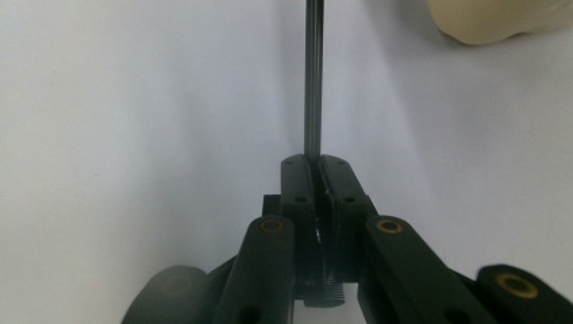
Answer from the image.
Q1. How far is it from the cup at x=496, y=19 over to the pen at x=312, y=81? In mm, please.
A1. 79 millimeters.

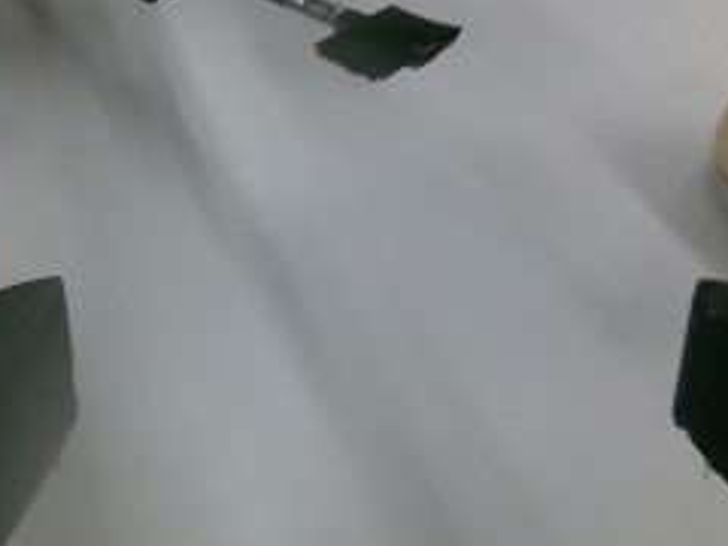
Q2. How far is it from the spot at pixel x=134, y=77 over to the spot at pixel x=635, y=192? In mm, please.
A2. 228 millimeters.

